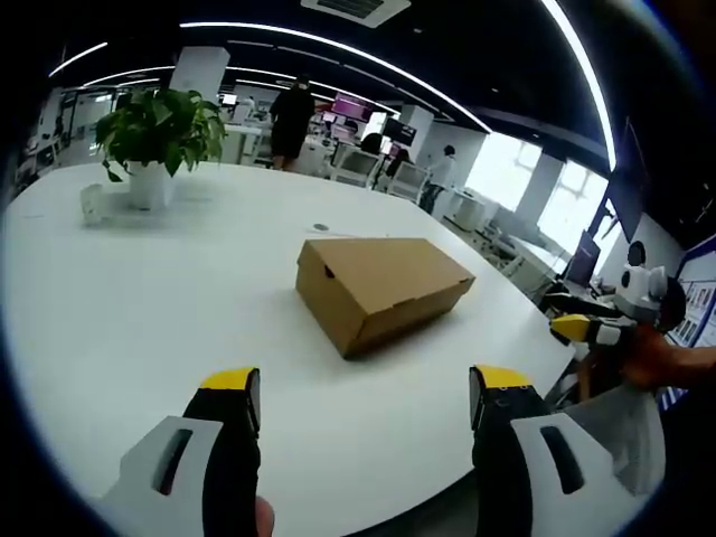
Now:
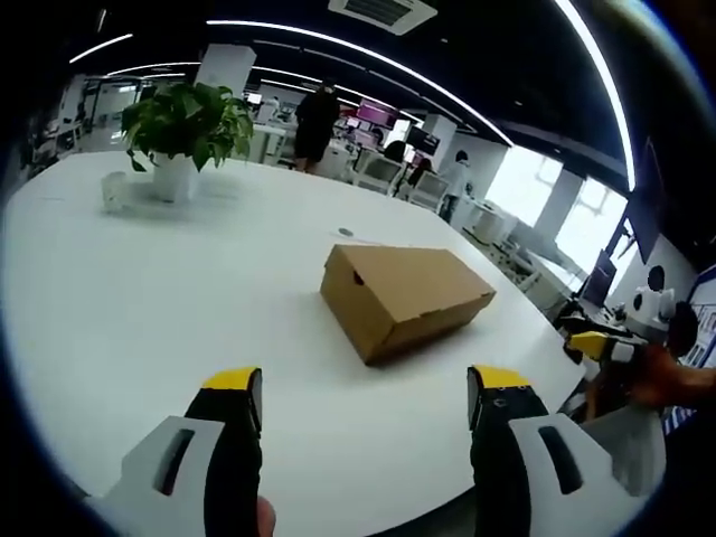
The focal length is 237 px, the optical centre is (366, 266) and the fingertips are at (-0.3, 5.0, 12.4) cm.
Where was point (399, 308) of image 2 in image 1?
[371, 300]
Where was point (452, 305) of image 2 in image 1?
[427, 294]
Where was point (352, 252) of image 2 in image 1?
[323, 246]
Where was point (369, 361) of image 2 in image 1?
[347, 355]
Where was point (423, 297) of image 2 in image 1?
[398, 287]
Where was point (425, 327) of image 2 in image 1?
[399, 317]
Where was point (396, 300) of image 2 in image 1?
[368, 292]
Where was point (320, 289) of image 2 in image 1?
[295, 285]
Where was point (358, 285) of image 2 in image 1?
[329, 279]
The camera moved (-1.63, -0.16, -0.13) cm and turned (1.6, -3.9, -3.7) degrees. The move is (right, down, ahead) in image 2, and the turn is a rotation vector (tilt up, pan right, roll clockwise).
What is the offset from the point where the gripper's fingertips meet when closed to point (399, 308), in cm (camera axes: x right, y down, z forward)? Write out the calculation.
Same point in image 1: (371, 300)
Lens distortion: too large to triangulate
Depth by eye ≈ 26.8 cm
Right of the camera = (x - centre x) × depth / focal length = (399 - 366) × 26.8 / 237 = 3.7 cm
Down from the camera = (y - centre y) × depth / focal length = (308 - 266) × 26.8 / 237 = 4.7 cm
Offset = (right, down, depth) - fingertips = (3.7, 4.7, 26.8) - (-0.3, 5.0, 12.4) = (4.0, -0.3, 14.4) cm
Between the fingers? no
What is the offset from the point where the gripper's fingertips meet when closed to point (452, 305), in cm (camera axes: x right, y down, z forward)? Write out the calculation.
Same point in image 1: (427, 294)
Lens distortion: small
Without the rotation = (427, 294) rotated by (-1.6, 3.9, 3.7) degrees = (443, 306)
Parallax in x = 443 - 452 = -9 px, too small to triangulate
Depth by eye ≈ 31.3 cm
Right of the camera ≈ 12.0 cm
Down from the camera ≈ 5.5 cm
Offset = (right, down, depth) - fingertips = (12.0, 5.5, 31.3) - (-0.3, 5.0, 12.4) = (12.3, 0.5, 18.9) cm
Between the fingers? no
